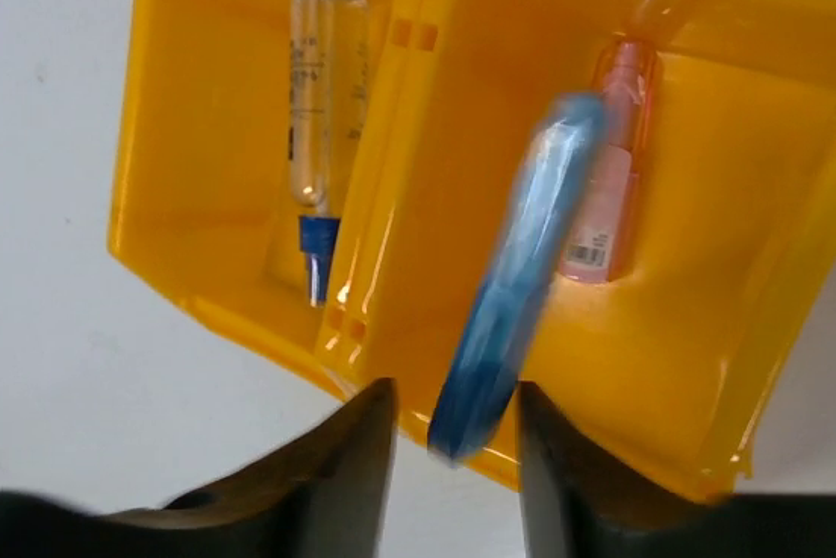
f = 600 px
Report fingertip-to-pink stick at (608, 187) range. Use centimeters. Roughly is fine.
10 centimeters
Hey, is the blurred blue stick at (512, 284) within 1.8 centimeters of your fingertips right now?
No
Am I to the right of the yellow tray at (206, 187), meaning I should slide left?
Yes
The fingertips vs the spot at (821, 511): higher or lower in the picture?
Higher
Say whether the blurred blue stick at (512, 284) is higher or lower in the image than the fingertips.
Higher
